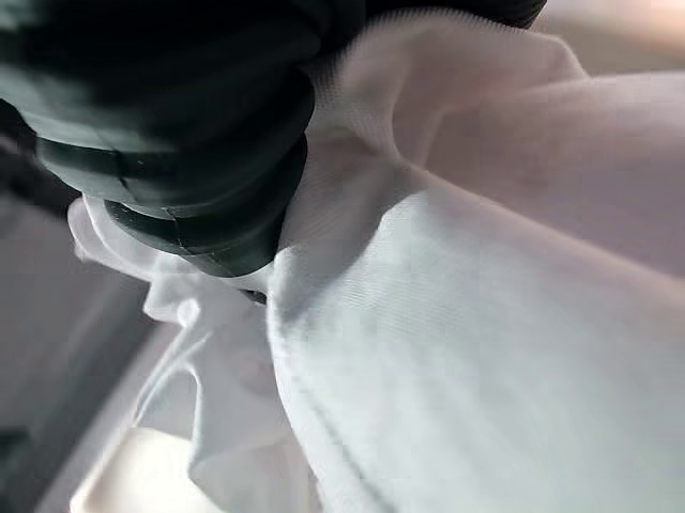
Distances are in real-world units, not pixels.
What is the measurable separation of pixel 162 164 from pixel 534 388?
0.076 m

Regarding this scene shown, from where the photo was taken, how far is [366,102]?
68 millimetres

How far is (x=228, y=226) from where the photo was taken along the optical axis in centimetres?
6.2

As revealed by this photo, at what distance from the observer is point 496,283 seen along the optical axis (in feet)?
0.221

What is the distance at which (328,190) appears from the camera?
0.068 meters

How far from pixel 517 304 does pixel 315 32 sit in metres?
0.060

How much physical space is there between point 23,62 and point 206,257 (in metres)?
0.040

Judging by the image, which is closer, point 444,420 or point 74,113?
point 74,113

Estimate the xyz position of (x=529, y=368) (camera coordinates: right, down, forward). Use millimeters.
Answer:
(37, 18, 63)

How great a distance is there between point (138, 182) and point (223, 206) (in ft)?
0.047

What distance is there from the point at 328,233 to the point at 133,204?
3.7 centimetres

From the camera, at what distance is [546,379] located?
0.200 feet

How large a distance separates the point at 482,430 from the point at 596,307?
0.102 feet

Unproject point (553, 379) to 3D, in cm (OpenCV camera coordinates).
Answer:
(4.0, 1.9, 6.1)

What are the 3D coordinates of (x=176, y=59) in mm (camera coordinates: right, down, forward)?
(-16, -22, 35)

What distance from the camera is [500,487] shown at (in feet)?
0.203

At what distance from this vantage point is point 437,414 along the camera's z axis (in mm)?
68

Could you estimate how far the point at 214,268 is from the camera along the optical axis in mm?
77

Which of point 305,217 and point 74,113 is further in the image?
point 305,217

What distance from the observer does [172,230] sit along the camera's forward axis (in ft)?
0.213

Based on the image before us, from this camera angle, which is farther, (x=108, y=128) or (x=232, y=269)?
(x=232, y=269)
